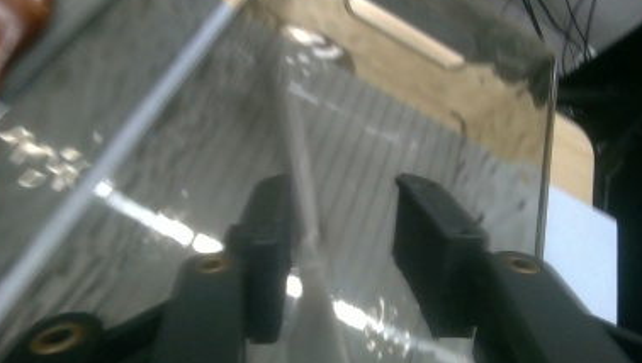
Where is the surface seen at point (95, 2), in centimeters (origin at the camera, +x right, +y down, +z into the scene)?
(-12.9, -10.3, 20.6)

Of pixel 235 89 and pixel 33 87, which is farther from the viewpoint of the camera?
pixel 235 89

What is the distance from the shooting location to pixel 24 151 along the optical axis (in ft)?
0.407

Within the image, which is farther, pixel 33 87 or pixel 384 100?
pixel 384 100

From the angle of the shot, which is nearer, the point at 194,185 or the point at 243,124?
the point at 194,185

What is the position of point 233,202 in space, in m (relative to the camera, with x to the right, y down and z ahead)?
(-0.046, 0.011, 0.194)

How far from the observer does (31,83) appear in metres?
0.110

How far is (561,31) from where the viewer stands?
1414mm

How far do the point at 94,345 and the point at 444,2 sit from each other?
0.222 metres

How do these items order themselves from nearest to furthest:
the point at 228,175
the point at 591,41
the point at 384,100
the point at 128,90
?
the point at 128,90
the point at 228,175
the point at 384,100
the point at 591,41

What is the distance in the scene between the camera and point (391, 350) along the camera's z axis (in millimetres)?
193

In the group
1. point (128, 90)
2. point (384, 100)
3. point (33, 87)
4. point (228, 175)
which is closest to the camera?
point (33, 87)

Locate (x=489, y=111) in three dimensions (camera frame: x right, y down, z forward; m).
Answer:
(0.113, -0.047, 0.249)

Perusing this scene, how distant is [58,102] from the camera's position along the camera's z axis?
12.7 cm

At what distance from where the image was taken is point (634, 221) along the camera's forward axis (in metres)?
1.002

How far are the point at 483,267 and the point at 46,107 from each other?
14.1cm

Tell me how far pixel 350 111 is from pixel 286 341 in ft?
0.466

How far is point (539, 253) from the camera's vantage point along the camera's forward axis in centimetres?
15.4

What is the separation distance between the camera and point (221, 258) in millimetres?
70

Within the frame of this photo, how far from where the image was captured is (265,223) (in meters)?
0.080

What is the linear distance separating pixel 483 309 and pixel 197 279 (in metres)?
0.053

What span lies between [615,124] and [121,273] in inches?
51.44

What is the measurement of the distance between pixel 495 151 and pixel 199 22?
0.191m
